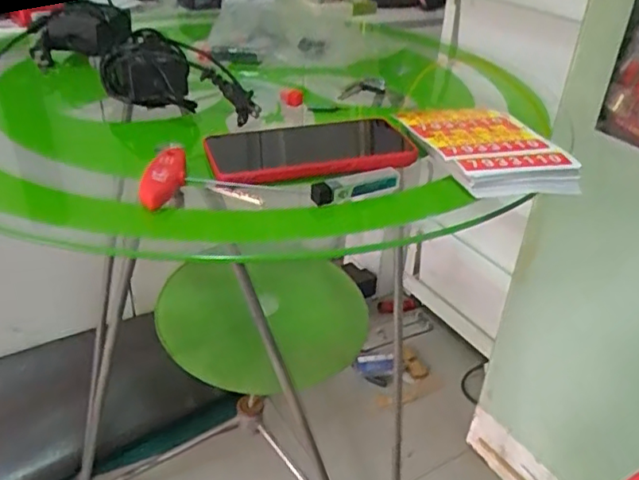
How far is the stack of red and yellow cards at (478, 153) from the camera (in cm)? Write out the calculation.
Edge pixels: (397, 114), (580, 192)
Physical size ≈ 17.0 cm
Apparent size = √((580 - 397)² + (192 - 114)²) = 199 px
Focal length ≈ 600 px
Depth = focal length × physical size / apparent size = 600 × 17.0 / 199 = 51.3 cm
